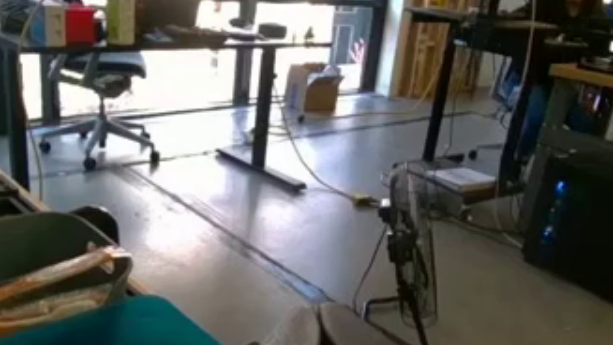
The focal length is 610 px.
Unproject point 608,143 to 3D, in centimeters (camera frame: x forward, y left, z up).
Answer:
(268.4, -128.0, 11.8)

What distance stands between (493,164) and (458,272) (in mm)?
1233

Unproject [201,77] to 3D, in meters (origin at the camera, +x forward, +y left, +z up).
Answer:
(4.295, 0.744, 0.659)

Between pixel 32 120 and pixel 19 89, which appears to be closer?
pixel 19 89

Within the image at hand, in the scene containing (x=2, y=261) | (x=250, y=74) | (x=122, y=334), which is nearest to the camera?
(x=122, y=334)

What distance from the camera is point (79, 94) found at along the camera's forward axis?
141.33 inches

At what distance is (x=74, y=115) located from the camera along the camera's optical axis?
3567mm

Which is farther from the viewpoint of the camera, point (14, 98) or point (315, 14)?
point (315, 14)

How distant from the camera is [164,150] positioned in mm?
3556

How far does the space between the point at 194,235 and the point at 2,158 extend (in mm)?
1227

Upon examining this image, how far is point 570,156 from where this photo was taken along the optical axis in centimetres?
263.8

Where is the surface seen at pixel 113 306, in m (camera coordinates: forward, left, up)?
(0.423, 0.139, -0.096)

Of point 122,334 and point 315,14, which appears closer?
point 122,334

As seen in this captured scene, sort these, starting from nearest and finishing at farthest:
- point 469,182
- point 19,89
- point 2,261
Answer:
point 2,261 → point 19,89 → point 469,182

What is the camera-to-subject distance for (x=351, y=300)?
2230 mm

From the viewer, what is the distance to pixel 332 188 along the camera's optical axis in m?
3.333

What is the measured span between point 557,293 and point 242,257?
129.7 cm

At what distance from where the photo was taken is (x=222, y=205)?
9.674ft

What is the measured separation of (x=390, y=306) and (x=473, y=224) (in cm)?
108.6

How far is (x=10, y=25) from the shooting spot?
228.5 cm

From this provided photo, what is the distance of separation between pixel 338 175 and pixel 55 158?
1590mm

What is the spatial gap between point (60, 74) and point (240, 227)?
1388 mm

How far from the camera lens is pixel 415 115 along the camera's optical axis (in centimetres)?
519.1
